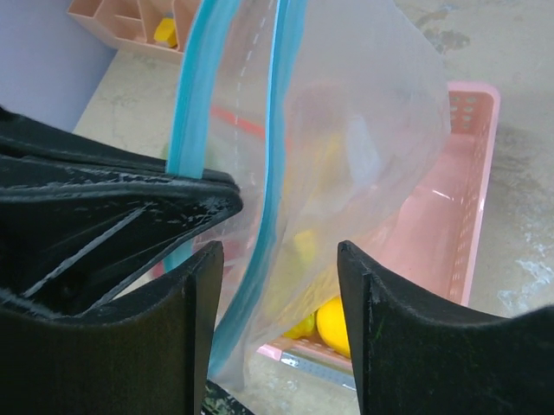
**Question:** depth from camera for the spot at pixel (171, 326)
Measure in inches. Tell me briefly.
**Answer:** Looking through the camera, the spot at pixel (171, 326) is about 3.2 in away.

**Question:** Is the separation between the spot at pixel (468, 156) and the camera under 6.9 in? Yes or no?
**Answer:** no

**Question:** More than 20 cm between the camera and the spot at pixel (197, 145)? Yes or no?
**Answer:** no

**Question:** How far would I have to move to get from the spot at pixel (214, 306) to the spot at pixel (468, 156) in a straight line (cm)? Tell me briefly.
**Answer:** Between the spot at pixel (214, 306) and the spot at pixel (468, 156), the distance is 35.3 cm.

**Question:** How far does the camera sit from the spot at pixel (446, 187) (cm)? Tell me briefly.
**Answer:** From the lens, the spot at pixel (446, 187) is about 37.6 cm away.

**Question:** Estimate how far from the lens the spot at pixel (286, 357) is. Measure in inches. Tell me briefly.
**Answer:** The distance between the lens and the spot at pixel (286, 357) is 12.4 in.

